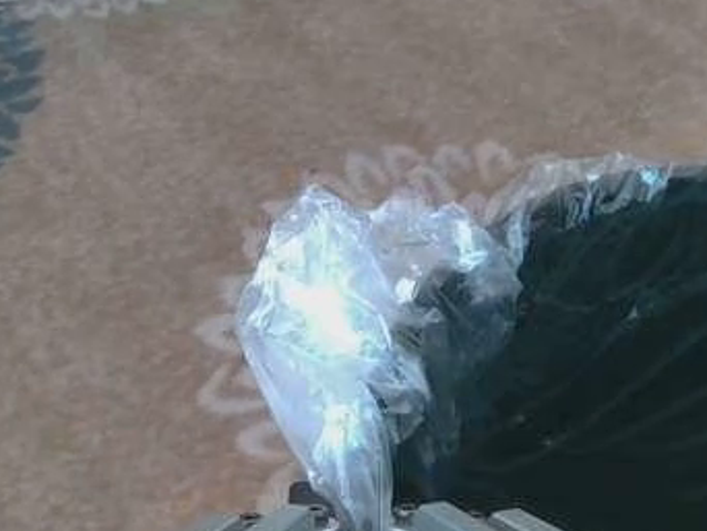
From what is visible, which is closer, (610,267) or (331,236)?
(331,236)

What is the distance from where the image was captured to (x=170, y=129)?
753 mm

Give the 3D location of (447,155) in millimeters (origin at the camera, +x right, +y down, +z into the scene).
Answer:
(87, -101, 772)

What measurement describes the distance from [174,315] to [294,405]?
0.47 meters

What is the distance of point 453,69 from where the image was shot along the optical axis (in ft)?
2.79

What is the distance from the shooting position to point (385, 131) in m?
0.78

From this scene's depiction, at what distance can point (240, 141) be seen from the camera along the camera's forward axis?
75.3 cm

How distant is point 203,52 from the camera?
2.703ft

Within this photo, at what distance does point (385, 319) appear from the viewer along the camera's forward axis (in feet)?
0.61

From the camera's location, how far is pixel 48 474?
0.54 metres

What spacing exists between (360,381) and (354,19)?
761 millimetres

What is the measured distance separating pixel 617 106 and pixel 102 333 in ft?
1.82

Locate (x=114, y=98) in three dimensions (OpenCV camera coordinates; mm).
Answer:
(-227, -158, 770)

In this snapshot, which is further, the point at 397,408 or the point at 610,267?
the point at 610,267

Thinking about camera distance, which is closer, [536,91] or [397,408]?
[397,408]

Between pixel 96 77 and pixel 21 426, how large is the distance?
1.225 feet

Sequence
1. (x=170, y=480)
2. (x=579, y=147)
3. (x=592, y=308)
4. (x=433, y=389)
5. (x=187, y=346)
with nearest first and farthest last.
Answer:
(x=433, y=389) → (x=592, y=308) → (x=170, y=480) → (x=187, y=346) → (x=579, y=147)

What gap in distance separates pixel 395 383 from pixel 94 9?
0.78m

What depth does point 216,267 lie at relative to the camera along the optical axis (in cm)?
66.3

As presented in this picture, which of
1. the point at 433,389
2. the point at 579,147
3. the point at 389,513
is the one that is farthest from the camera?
the point at 579,147

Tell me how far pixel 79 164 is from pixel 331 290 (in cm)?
58.2

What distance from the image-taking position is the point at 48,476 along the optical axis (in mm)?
537

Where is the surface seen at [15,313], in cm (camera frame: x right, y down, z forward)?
(-26.1, 3.7, 61.3)
